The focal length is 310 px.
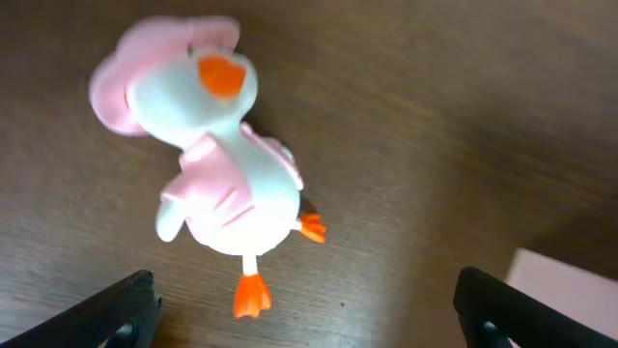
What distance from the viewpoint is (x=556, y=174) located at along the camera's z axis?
212 mm

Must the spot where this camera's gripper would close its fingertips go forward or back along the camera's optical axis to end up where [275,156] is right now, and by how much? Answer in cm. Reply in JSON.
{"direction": "forward", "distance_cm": 4.5}

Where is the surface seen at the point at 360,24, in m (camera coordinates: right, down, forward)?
(0.029, -0.087, 0.180)

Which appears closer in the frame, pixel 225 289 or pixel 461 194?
pixel 225 289

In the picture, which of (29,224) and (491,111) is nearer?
(29,224)

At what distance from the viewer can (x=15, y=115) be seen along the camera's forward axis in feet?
0.499

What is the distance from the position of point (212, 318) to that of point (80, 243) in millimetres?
80

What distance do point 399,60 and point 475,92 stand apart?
5.5cm

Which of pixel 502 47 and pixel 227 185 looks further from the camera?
pixel 502 47

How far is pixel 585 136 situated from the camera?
21.5 centimetres

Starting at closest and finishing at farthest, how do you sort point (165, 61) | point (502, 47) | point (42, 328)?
point (42, 328) < point (165, 61) < point (502, 47)

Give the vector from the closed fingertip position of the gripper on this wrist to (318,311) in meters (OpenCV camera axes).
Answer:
(0.006, 0.048, 0.093)

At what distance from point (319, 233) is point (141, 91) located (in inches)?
4.43

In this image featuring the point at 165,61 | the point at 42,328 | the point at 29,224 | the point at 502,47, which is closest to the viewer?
the point at 42,328

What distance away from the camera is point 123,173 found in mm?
163

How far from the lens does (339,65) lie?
180 mm

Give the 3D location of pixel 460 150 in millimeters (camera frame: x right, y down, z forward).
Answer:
(95, -15, 197)

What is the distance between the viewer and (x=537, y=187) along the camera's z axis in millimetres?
210

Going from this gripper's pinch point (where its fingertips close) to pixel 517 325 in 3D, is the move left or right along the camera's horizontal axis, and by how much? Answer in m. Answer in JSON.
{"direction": "right", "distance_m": 0.047}

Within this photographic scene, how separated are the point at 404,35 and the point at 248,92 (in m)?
0.108

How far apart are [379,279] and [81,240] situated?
16.8 centimetres

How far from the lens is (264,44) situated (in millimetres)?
171

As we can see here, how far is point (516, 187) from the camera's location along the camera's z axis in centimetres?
20.7

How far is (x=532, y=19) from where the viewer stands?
201 millimetres

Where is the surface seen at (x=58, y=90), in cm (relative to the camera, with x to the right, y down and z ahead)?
(-12.6, -4.2, 15.5)

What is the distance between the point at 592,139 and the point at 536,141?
4.6cm

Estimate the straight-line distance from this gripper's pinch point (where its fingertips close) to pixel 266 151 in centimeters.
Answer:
6.4
